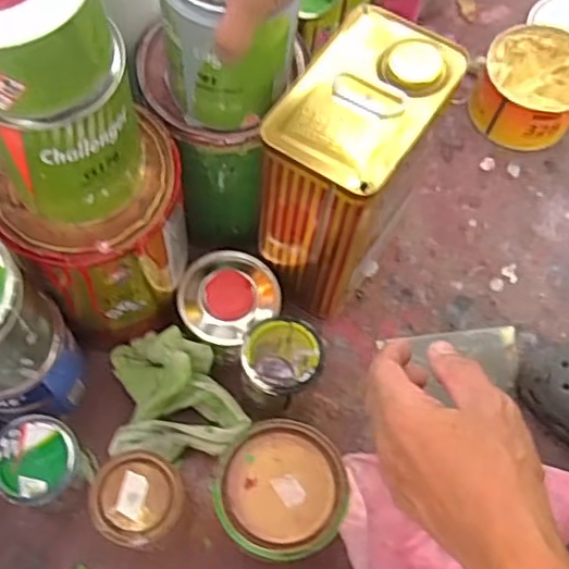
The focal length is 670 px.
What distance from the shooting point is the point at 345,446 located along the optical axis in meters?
0.67

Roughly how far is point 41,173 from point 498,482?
350mm

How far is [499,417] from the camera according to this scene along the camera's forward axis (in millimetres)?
371

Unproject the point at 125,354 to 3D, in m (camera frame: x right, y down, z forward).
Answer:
(-0.163, 0.071, 0.676)

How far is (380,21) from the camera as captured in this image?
1.880 ft

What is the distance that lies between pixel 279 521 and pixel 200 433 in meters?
0.15

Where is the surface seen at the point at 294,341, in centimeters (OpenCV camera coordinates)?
(0.8, 5.1, 61.0)

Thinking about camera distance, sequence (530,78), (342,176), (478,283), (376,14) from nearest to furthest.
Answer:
(342,176)
(376,14)
(478,283)
(530,78)

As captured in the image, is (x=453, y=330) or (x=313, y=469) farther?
(x=453, y=330)

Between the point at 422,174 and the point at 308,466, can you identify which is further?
the point at 422,174

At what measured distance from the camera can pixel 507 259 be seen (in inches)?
30.47

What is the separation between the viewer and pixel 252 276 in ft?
2.25

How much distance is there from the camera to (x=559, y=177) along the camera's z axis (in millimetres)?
821

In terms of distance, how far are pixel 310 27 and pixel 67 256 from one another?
34.0 centimetres

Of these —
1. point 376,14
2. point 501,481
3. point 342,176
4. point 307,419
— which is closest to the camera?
point 501,481

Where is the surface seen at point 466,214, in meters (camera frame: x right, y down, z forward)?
(0.206, -0.079, 0.796)

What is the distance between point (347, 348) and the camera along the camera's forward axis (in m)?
0.71

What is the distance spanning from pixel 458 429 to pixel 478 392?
32 millimetres

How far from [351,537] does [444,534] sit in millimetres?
256

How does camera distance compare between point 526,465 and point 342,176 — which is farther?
point 342,176

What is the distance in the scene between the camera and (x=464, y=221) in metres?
0.79

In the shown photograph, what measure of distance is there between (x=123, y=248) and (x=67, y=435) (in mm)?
175

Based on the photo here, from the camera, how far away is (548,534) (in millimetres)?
333
